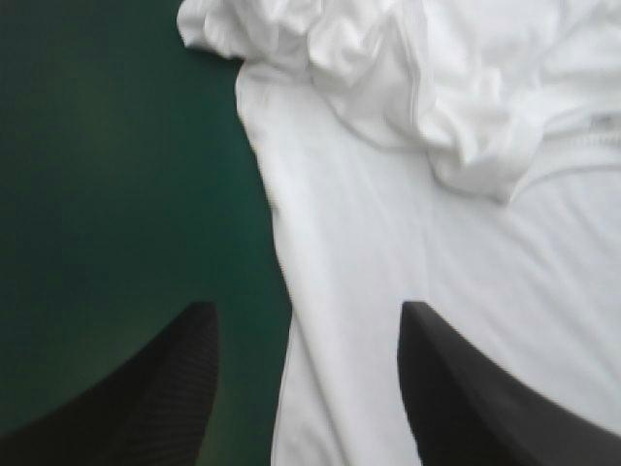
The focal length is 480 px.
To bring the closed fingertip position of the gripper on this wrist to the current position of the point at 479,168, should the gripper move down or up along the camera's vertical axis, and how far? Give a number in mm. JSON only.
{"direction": "up", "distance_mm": 61}

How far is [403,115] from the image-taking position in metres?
0.358

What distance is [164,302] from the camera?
347mm

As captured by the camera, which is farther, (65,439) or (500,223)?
(500,223)

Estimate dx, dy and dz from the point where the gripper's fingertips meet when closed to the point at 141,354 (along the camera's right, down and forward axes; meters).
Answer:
(-0.032, -0.004, -0.030)

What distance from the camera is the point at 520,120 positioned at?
351 mm

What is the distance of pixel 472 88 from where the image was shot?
0.360 metres

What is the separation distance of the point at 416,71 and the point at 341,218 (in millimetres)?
125

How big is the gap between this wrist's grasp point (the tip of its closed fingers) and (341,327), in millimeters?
220

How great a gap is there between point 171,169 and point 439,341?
0.305m

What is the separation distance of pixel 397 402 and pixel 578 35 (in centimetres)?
29.9

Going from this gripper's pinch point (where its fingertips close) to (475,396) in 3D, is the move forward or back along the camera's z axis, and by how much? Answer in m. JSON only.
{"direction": "back", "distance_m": 0.043}

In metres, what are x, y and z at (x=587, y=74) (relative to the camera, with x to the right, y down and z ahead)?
(0.206, -0.099, 0.355)

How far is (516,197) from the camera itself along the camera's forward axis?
0.342 m

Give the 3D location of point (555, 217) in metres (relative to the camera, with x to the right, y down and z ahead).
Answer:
(0.173, 0.006, 0.338)

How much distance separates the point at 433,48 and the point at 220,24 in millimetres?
167

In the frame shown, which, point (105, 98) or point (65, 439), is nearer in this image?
point (65, 439)

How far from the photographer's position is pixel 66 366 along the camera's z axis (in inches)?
13.58

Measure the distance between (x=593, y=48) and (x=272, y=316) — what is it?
30.7 cm

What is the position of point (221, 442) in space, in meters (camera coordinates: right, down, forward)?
(-0.057, 0.158, 0.328)

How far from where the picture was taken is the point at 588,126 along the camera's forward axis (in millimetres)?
349

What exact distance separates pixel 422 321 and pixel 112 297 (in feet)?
0.988

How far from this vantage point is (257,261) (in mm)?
348

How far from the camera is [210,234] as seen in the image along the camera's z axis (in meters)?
0.354
